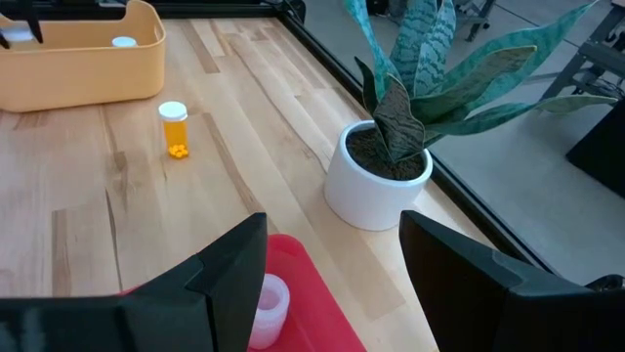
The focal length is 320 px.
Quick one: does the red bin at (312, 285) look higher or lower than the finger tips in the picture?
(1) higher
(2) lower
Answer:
2
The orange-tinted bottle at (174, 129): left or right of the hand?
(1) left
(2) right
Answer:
1
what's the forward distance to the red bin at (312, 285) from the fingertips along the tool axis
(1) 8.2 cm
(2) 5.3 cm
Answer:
1
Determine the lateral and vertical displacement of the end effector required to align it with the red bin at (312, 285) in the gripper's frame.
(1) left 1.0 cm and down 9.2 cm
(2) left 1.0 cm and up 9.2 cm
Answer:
1
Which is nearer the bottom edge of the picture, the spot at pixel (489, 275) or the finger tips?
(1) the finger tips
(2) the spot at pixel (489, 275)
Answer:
2
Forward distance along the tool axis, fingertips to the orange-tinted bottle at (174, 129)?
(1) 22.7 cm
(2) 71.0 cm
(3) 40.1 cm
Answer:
1
